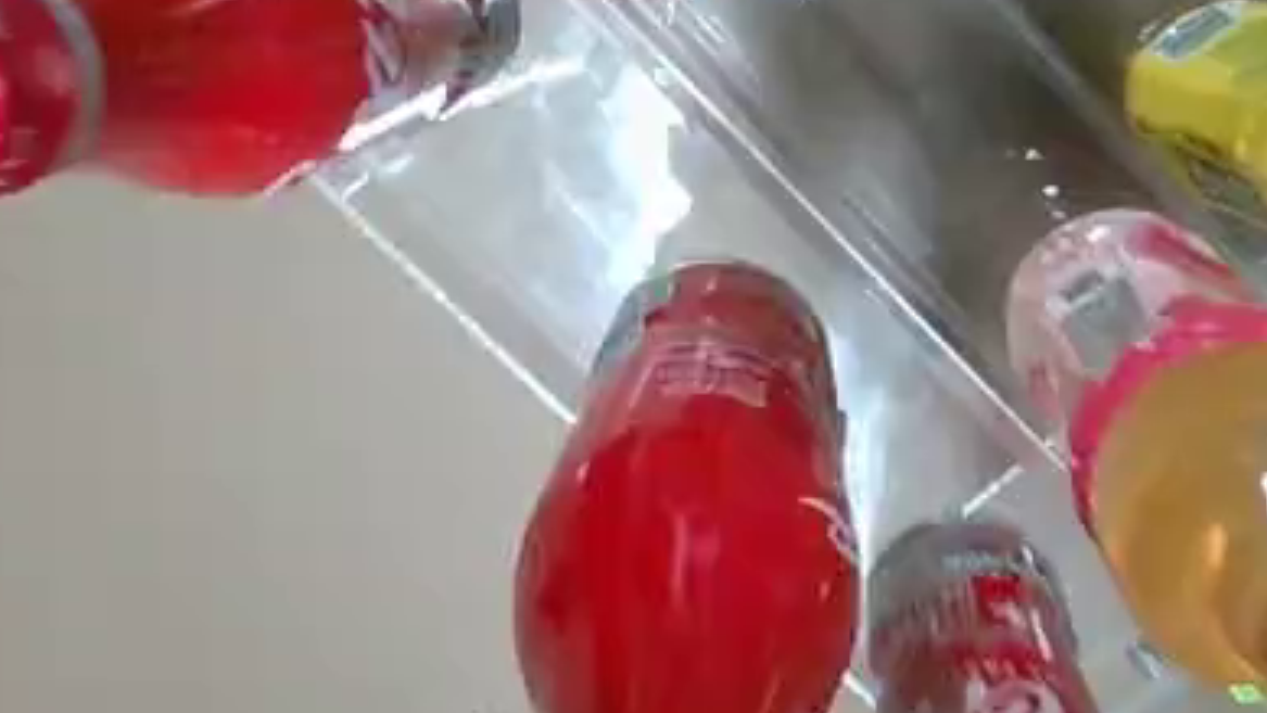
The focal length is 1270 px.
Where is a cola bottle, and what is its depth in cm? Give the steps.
Position in the image: (685, 561)
Opposite edges: (526, 682), (835, 691)
Apparent span = sqrt((835 - 526)^2 + (691 - 682)^2) = 309 px
Real span ≈ 4.1 cm
Distance = focal length * real span / apparent span = 1270 * 4.1 / 309 = 16.9 cm
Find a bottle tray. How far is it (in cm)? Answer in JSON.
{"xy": [835, 79], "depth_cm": 45.2}
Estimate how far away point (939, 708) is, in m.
0.26
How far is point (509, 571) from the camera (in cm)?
52.4
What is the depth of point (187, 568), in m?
0.53
